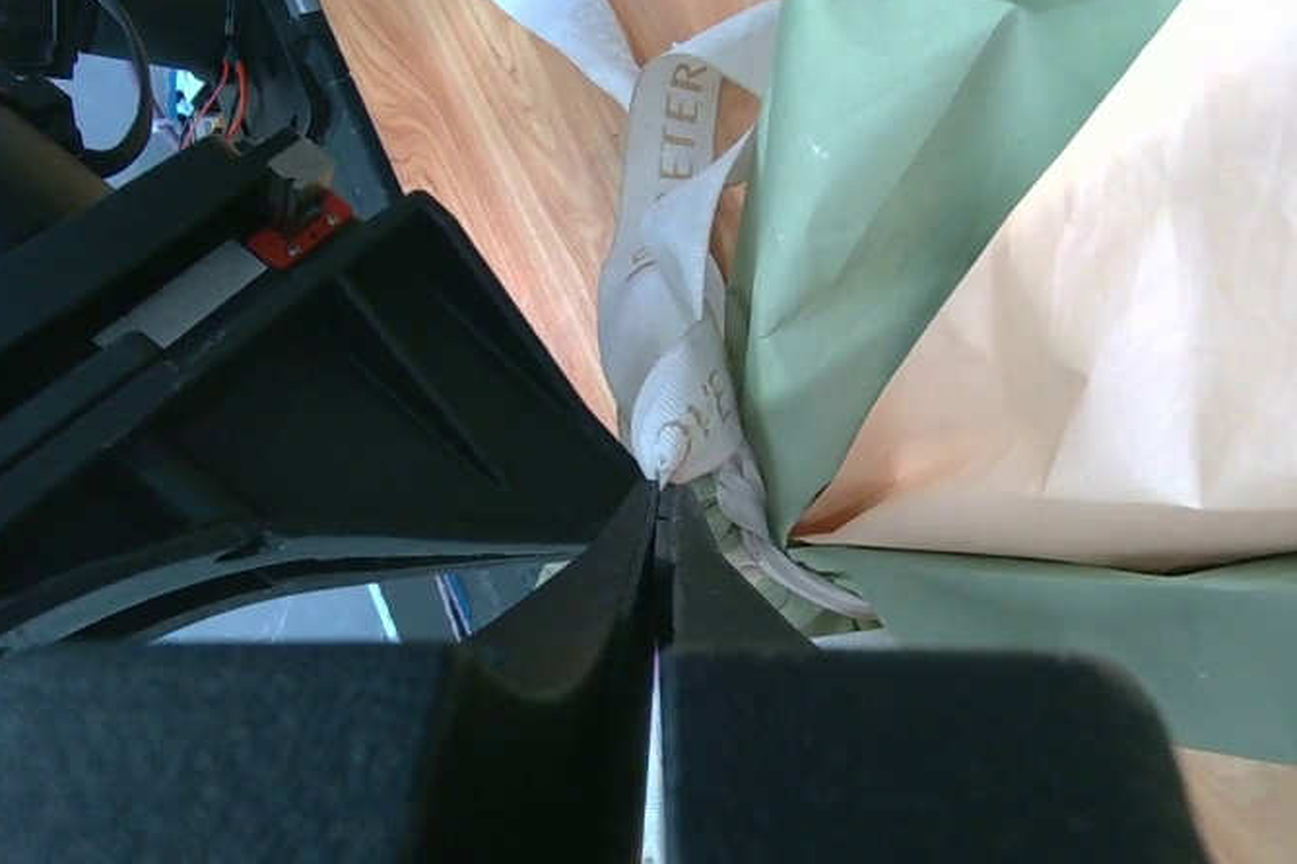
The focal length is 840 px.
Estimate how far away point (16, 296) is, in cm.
10.8
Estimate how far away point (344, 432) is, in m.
0.132
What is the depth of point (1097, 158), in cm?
10.5
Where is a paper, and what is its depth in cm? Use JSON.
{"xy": [1212, 379], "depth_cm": 10.1}
